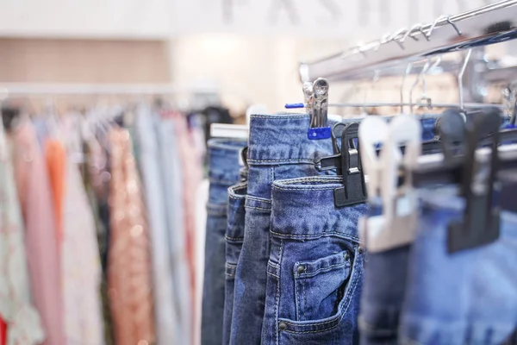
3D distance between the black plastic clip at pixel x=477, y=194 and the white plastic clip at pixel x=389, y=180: 4.9 cm.
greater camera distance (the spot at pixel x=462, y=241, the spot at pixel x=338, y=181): The spot at pixel x=338, y=181.
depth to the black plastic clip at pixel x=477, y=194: 37.4 cm.
